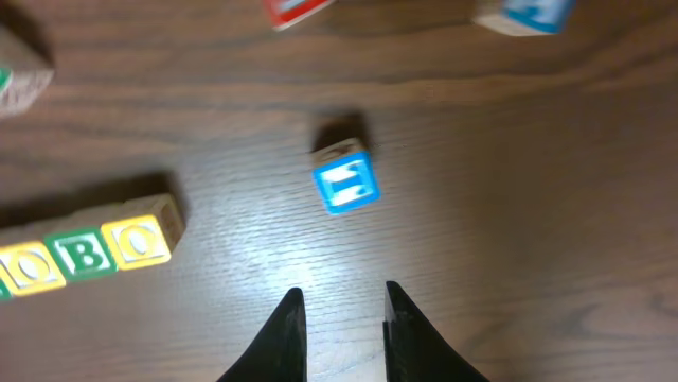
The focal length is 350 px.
1. To put the pale yellow-faced cube seen at <32, 276> dead centre, is aiming the camera a bit more to the left the correct fix?
yes
2. If you guide a person facing the camera toward the pale yellow-faced cube seen at <32, 276> by clock directions, with 12 straight ahead, is it closer to 9 o'clock or 3 o'clock?
3 o'clock
3. If this photo were rotated 90 degrees clockwise, would the green block seen at <78, 248> end up nearer the bottom or top?
top
